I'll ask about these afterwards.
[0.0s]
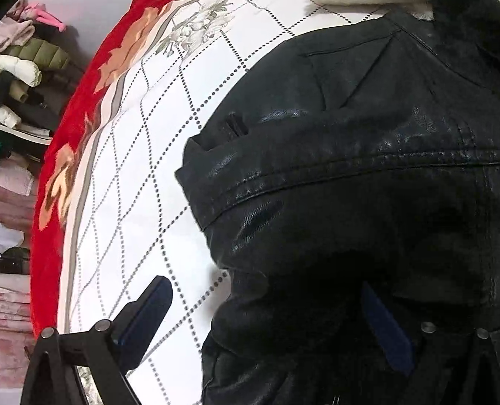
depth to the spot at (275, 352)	8.9 cm
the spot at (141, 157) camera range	21.2 cm
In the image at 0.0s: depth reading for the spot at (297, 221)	8.9 cm
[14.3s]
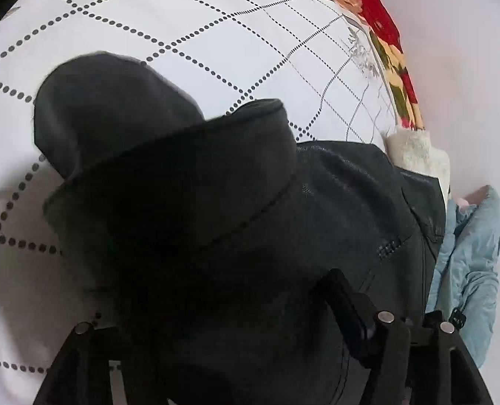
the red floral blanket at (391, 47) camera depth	52.6 cm
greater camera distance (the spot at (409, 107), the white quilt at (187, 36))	the spot at (409, 107)
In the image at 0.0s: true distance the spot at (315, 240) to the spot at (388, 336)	4.9 cm
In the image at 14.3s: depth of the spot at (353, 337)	6.4 cm
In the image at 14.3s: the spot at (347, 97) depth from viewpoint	22.9 cm
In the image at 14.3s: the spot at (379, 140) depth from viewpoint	29.7 cm
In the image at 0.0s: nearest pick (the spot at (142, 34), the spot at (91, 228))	the spot at (91, 228)
